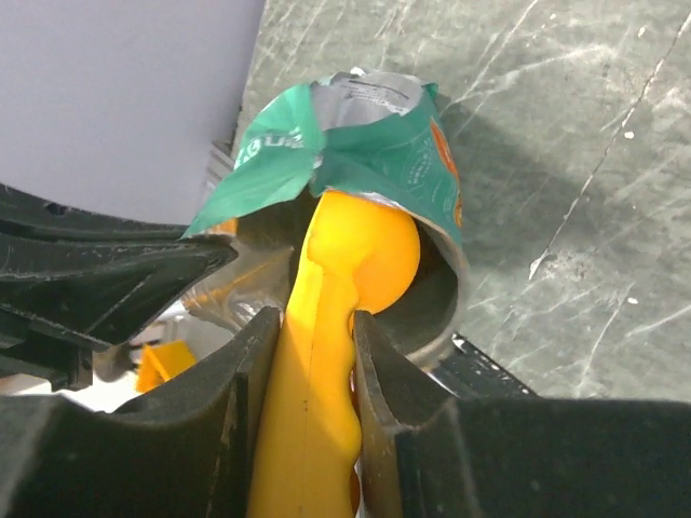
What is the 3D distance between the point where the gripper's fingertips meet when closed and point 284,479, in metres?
0.061

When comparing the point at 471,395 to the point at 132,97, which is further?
the point at 132,97

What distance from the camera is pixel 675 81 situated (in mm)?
371

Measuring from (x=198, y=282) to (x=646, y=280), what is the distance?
1.214 ft

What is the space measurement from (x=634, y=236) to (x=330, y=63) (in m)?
0.405

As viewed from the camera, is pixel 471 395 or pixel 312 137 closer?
pixel 312 137

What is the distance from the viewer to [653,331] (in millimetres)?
407

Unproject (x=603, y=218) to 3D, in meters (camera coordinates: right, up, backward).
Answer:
(0.230, 0.036, -0.421)

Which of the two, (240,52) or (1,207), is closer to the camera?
(1,207)

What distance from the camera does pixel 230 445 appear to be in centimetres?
7.1

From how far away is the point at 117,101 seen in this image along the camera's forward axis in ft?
2.080

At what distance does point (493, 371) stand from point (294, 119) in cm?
37.9

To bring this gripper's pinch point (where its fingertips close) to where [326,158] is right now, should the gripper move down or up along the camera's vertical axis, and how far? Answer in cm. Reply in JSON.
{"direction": "up", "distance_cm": 6.3}

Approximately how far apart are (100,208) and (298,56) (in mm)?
376

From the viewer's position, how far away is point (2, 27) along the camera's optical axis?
502 mm

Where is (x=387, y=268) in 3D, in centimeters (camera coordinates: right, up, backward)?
(1.6, -0.3, -17.7)

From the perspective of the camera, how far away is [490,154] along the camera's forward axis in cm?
47.9

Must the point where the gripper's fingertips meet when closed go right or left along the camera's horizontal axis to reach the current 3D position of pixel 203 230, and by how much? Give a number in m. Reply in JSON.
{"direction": "left", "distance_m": 0.059}

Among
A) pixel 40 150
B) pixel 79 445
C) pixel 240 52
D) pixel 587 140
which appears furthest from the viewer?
pixel 240 52

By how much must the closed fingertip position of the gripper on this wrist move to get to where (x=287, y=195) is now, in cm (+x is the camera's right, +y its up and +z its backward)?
(-1.5, 4.4, -4.5)

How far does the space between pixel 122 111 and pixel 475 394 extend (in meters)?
0.596

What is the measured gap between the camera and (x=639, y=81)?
0.387 m

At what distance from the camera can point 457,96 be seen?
19.44 inches

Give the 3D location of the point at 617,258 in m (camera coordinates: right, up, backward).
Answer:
(0.240, 0.000, -0.417)

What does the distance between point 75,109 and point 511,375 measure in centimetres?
62.8

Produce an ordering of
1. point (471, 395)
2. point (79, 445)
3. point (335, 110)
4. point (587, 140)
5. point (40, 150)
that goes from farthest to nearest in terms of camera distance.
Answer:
point (40, 150) → point (471, 395) → point (587, 140) → point (335, 110) → point (79, 445)

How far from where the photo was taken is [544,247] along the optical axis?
458 mm
